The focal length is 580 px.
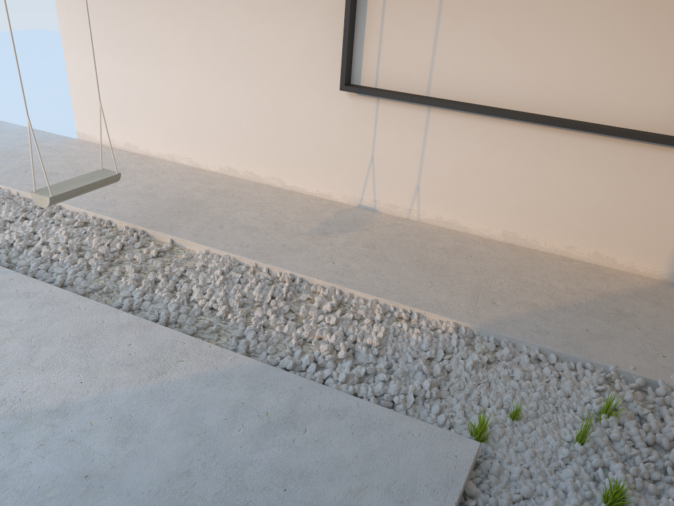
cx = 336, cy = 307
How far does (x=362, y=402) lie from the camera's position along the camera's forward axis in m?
2.13

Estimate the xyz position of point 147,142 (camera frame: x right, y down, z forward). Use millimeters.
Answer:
(-1493, -1299, 4570)

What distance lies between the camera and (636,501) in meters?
1.88

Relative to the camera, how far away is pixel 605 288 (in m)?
3.19

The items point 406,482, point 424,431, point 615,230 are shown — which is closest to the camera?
point 406,482

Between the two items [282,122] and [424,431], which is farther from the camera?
[282,122]

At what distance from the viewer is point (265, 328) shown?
271 cm

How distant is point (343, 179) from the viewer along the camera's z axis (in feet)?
12.9

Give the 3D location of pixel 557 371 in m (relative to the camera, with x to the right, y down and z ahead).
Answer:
(0.98, 0.28, 2.58)

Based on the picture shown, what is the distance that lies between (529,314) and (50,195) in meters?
2.39

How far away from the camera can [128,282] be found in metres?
2.95

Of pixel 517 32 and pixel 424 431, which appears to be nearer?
pixel 424 431

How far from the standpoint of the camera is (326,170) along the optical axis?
156 inches

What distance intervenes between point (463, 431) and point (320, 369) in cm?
66

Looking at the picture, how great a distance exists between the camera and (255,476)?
180 cm

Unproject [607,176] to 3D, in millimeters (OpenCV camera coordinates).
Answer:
(1495, -723, 3207)

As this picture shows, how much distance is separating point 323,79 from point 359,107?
0.29 m

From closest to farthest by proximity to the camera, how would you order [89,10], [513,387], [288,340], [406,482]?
[406,482] < [513,387] < [288,340] < [89,10]

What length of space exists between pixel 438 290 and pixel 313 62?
1.73 m

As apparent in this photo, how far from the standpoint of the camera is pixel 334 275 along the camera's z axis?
3102 millimetres

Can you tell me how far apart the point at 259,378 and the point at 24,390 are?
827mm

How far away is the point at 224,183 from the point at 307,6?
131cm
